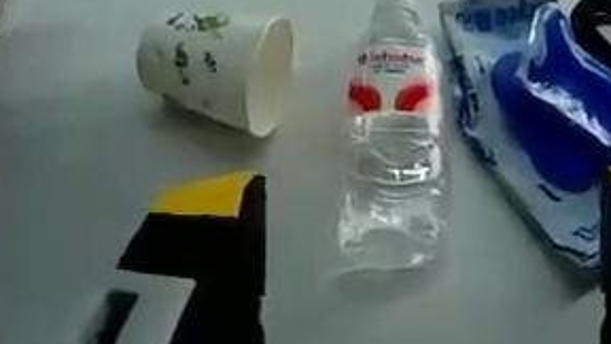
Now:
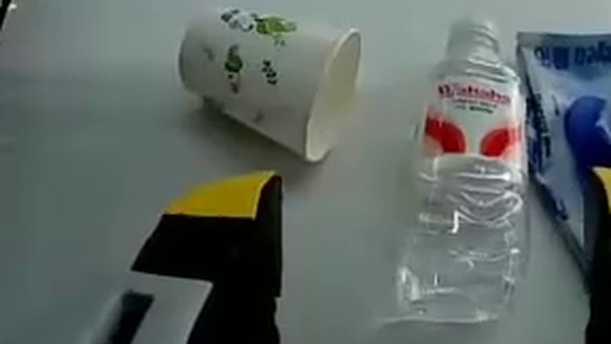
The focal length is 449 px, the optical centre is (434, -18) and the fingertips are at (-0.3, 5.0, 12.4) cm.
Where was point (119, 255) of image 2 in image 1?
[104, 253]
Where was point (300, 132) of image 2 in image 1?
[241, 110]
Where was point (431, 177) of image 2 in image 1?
[362, 137]
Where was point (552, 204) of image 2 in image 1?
[481, 153]
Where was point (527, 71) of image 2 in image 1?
[449, 36]
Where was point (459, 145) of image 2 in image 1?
[376, 103]
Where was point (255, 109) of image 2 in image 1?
[202, 96]
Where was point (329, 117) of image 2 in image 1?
[273, 97]
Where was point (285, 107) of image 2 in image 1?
[226, 90]
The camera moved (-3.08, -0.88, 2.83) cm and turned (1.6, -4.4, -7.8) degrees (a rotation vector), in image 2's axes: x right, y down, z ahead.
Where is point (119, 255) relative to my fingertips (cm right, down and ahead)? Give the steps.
Same point in image 1: (104, 253)
Lens distortion: too large to triangulate
Depth by eye ≈ 14.3 cm
Right of the camera ≈ -15.0 cm
Down from the camera ≈ 13.0 cm
From the fingertips = (right, down, depth) − fingertips = (-15.0, 13.0, 14.3) − (-0.3, 5.0, 12.4) = (-14.7, 8.0, 1.9) cm
Between the fingers? no
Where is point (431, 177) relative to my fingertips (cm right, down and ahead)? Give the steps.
Same point in image 1: (362, 137)
Lens distortion: too large to triangulate
Depth by eye ≈ 18.1 cm
Right of the camera ≈ -0.1 cm
Down from the camera ≈ 8.4 cm
From the fingertips = (right, down, depth) − fingertips = (-0.1, 8.4, 18.1) − (-0.3, 5.0, 12.4) = (0.2, 3.4, 5.7) cm
Between the fingers? no
